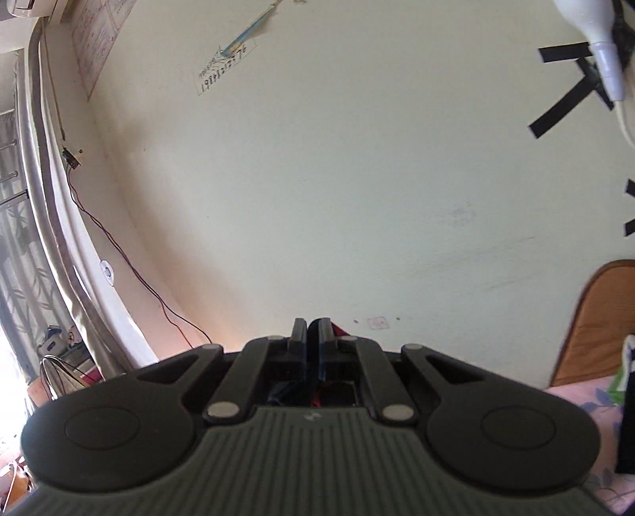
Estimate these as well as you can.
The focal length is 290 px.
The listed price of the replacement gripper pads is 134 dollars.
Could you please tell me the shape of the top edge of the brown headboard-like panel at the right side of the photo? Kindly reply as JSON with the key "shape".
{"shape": "curved"}
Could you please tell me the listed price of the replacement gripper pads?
134 dollars
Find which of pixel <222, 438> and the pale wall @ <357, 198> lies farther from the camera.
the pale wall @ <357, 198>
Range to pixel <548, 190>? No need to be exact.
24 centimetres
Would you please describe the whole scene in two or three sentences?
The view looks up at a large pale wall in a room, with a dark gripper across the bottom of the photo. A curtain and a bright window area are on the left, with thin wires hanging along the wall nearby. On the right there are strips of black tape, a white object at the top, and a brown panel beside pink patterned fabric.
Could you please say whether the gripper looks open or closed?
It looks closed, or nearly so.
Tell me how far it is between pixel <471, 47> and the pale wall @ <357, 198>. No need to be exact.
23 centimetres
